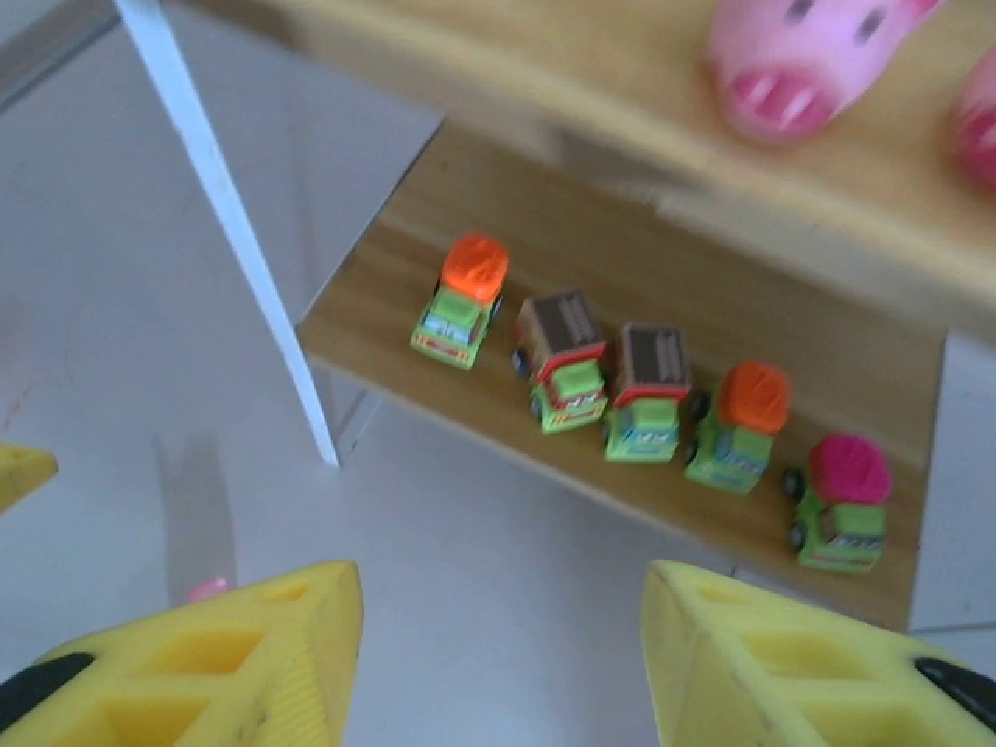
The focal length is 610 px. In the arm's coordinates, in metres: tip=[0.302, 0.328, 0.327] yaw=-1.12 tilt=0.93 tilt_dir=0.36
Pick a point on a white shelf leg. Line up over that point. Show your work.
White shelf leg: pixel (164, 45)
Spot straight below the gripper: (436, 649)
Error right in the picture ≈ -0.076 m
Error up in the picture ≈ 0.110 m
Picture right, in the arm's axes = (cos(yaw), sin(yaw)) = (cos(-1.12), sin(-1.12)) = (0.436, -0.900)
Picture up, in the arm's axes = (-sin(yaw), cos(yaw)) = (0.900, 0.436)
Move = error right × picture right + error up × picture up = -0.076 × (0.436, -0.900) + 0.110 × (0.900, 0.436) = (0.066, 0.116) m
Goal = tip + move = (0.302, 0.328) + (0.066, 0.116) = (0.368, 0.444) m
Distance to move = √(0.066² + 0.116²) = 0.133 m
Lined up before moving (within 0.02 m)? 0.133 ≥ 0.02, so no
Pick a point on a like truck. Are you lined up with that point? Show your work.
Like truck: pixel (651, 382)
Spot straight below the gripper: (436, 649)
Error right in the picture ≈ 0.074 m
Error up in the picture ≈ 0.093 m
Picture right, in the arm's axes = (cos(yaw), sin(yaw)) = (cos(-1.12), sin(-1.12)) = (0.436, -0.900)
Picture up, in the arm's axes = (-sin(yaw), cos(yaw)) = (0.900, 0.436)
Move = error right × picture right + error up × picture up = 0.074 × (0.436, -0.900) + 0.093 × (0.900, 0.436) = (0.116, -0.026) m
Goal = tip + move = (0.302, 0.328) + (0.116, -0.026) = (0.418, 0.302) m
Distance to move = √(0.116² + (-0.026)²) = 0.119 m
Lined up (within 0.02 m)? 0.119 ≥ 0.02, so no
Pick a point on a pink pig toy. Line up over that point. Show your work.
Pink pig toy: pixel (794, 61)
Spot straight below the gripper: (436, 649)
Error right in the picture ≈ 0.044 m
Error up in the picture ≈ 0.081 m
Picture right, in the arm's axes = (cos(yaw), sin(yaw)) = (cos(-1.12), sin(-1.12)) = (0.436, -0.900)
Picture up, in the arm's axes = (-sin(yaw), cos(yaw)) = (0.900, 0.436)
Move = error right × picture right + error up × picture up = 0.044 × (0.436, -0.900) + 0.081 × (0.900, 0.436) = (0.092, -0.004) m
Goal = tip + move = (0.302, 0.328) + (0.092, -0.004) = (0.394, 0.324) m
Distance to move = √(0.092² + (-0.004)²) = 0.092 m
Lined up before moving (within 0.02 m)? 0.092 ≥ 0.02, so no
